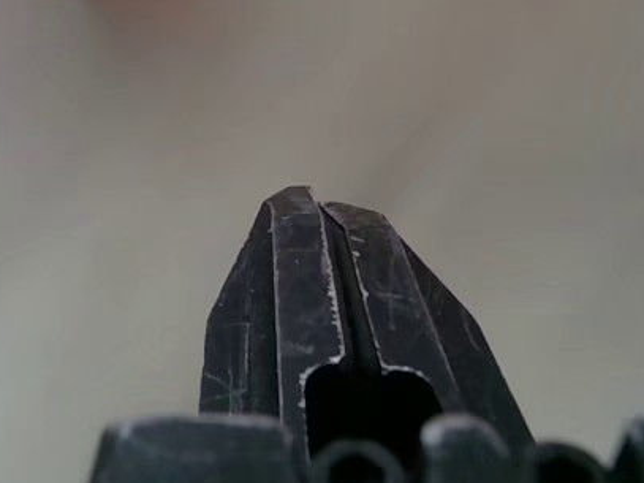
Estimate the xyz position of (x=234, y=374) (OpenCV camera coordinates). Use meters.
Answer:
(-0.009, 0.013, 0.063)

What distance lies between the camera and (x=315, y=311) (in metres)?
0.07

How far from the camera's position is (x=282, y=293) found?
0.07 metres

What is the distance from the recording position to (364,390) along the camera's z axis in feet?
0.21

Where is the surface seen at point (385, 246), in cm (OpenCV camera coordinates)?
(0.7, 0.0, 7.5)

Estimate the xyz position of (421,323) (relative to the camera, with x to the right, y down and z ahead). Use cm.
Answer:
(1.0, 0.8, 6.7)

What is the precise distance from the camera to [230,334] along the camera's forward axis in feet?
0.22

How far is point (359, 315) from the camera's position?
68 mm

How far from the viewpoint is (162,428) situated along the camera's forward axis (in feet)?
0.16

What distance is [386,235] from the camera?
7.7 cm

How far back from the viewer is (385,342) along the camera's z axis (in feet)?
0.21

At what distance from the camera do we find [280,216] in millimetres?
78
